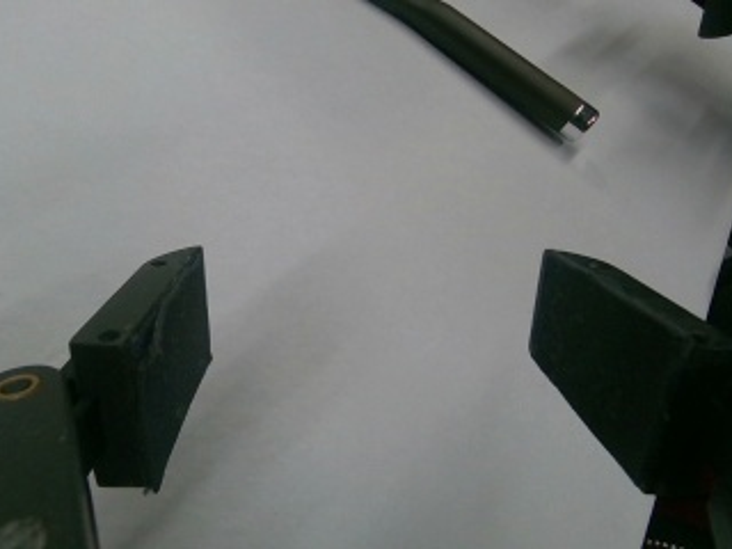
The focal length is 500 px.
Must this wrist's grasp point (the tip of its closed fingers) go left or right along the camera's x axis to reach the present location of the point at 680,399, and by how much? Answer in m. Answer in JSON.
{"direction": "right", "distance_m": 0.045}

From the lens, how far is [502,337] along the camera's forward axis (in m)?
0.19

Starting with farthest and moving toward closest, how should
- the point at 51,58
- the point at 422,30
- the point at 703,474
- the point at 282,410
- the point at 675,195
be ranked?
the point at 675,195 → the point at 422,30 → the point at 51,58 → the point at 282,410 → the point at 703,474

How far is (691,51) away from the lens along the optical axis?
0.41 m

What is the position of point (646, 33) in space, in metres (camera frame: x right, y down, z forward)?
(0.213, -0.185, 0.398)

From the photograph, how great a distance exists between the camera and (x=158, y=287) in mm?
77

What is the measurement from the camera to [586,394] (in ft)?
0.30

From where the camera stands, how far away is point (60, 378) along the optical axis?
62 millimetres

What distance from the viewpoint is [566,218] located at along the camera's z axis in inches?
9.47

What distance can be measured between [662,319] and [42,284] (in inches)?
5.58

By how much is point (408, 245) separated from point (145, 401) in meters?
0.14

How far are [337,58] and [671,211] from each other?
0.20m

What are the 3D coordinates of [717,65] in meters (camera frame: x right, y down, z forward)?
(0.275, -0.165, 0.416)

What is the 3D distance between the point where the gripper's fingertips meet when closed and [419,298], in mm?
72

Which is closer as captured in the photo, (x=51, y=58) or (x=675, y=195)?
(x=51, y=58)

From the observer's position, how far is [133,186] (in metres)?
0.15

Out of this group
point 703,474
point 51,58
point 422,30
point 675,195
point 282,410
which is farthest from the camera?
point 675,195

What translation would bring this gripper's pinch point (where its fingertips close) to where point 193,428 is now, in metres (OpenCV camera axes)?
(-0.045, 0.039, 0.015)

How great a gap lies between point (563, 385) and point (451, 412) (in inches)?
2.69

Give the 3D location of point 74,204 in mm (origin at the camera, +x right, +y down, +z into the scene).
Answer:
(-89, -21, 143)

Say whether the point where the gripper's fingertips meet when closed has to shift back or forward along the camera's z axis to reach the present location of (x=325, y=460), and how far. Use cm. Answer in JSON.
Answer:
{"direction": "forward", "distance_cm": 2.6}

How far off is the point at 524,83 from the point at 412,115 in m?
0.07

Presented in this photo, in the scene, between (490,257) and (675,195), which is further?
(675,195)

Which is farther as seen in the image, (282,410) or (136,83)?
(136,83)

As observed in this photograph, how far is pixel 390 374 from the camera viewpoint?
16.0cm

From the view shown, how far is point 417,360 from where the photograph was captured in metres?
0.17

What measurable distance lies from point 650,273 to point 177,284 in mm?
233
